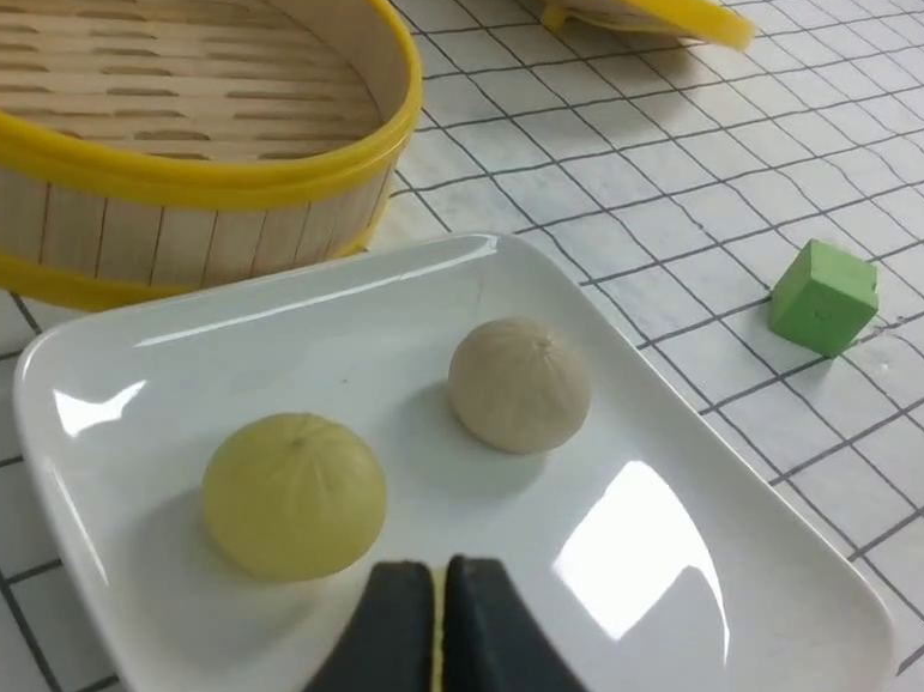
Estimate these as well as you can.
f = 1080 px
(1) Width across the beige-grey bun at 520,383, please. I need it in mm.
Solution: I'd put it at 51 millimetres.
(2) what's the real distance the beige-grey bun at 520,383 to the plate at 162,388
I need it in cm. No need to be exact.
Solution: I get 12 centimetres.
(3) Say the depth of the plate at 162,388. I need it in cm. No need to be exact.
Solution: Maybe 36 centimetres.
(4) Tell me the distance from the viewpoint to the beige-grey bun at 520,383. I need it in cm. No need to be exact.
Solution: Somewhere near 37 centimetres.
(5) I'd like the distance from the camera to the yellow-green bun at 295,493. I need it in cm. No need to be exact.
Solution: I'd say 30 centimetres.
